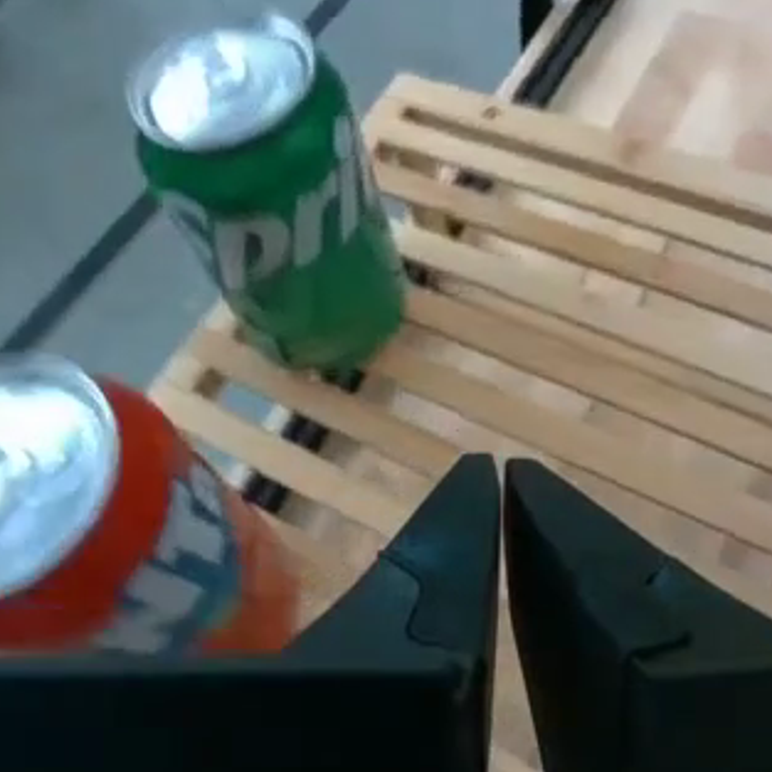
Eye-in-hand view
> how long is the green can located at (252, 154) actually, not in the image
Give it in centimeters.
12.0 cm
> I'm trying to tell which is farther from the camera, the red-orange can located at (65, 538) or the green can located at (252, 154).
the green can
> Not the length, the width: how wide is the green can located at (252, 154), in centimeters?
5.8 cm
